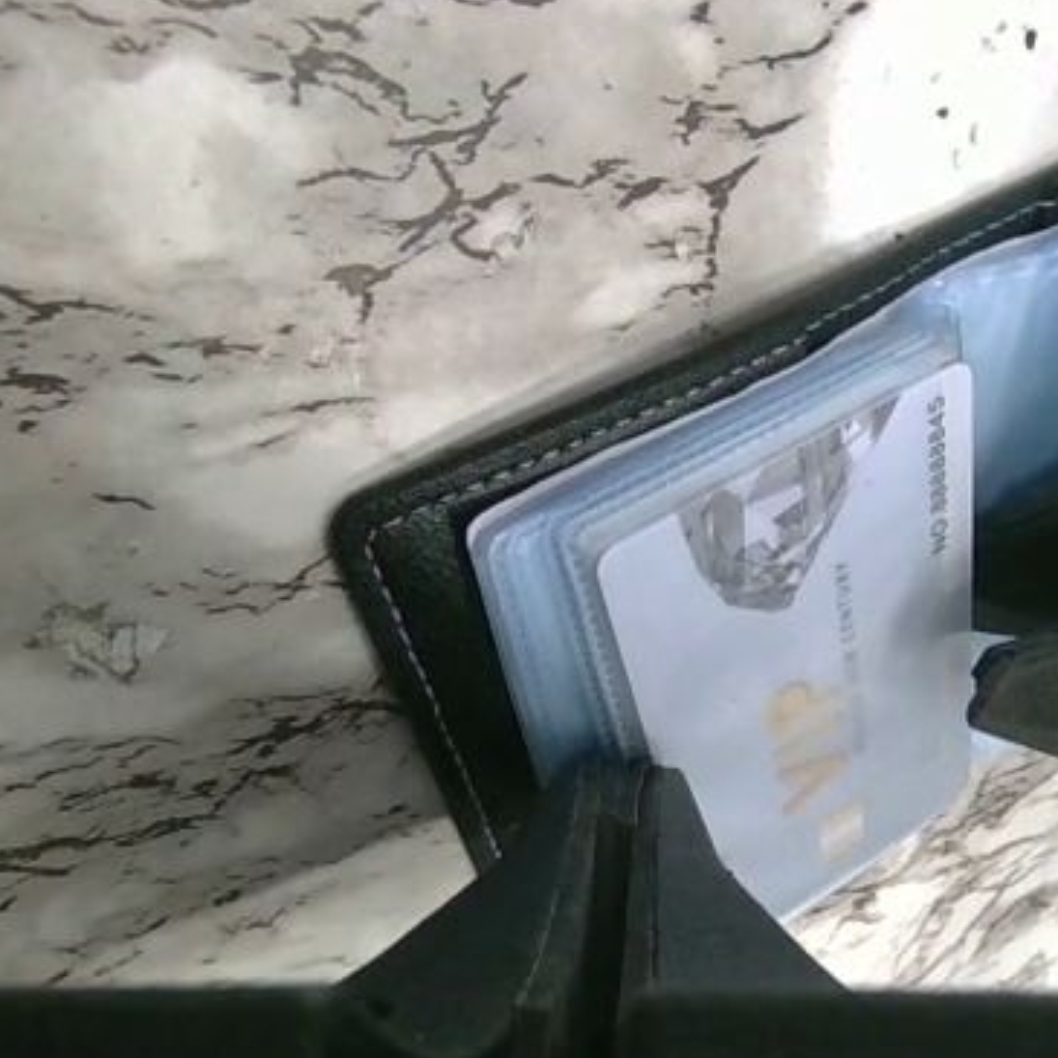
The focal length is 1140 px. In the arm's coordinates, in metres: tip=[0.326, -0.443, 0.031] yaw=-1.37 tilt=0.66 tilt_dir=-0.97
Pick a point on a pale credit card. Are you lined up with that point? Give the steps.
Pale credit card: at (792, 607)
Where the gripper would land if lowered straight down: (580, 741)
Gap right in the picture ≈ 0.024 m
Gap up in the picture ≈ 0.021 m
Picture right, in the arm's axes = (cos(yaw), sin(yaw)) = (cos(-1.37), sin(-1.37)) = (0.199, -0.980)
Picture up, in the arm's axes = (-sin(yaw), cos(yaw)) = (0.980, 0.199)
Move = gap right × picture right + gap up × picture up = 0.024 × (0.199, -0.980) + 0.021 × (0.980, 0.199) = (0.025, -0.019) m
Goal = tip + move = (0.326, -0.443) + (0.025, -0.019) = (0.351, -0.462) m
Length of the move = √(0.025² + (-0.019)²) = 0.031 m
Lined up (within 0.02 m)? 0.031 ≥ 0.02, so no
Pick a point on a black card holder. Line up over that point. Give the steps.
Black card holder: at (398, 529)
Where the gripper would land if lowered straight down: (580, 741)
Gap right in the picture ≈ -0.022 m
Gap up in the picture ≈ 0.042 m
Picture right, in the arm's axes = (cos(yaw), sin(yaw)) = (cos(-1.37), sin(-1.37)) = (0.199, -0.980)
Picture up, in the arm's axes = (-sin(yaw), cos(yaw)) = (0.980, 0.199)
Move = gap right × picture right + gap up × picture up = -0.022 × (0.199, -0.980) + 0.042 × (0.980, 0.199) = (0.037, 0.030) m
Goal = tip + move = (0.326, -0.443) + (0.037, 0.030) = (0.363, -0.413) m
Length of the move = √(0.037² + 0.030²) = 0.048 m
Lined up to begin with (within 0.02 m)? 0.048 ≥ 0.02, so no
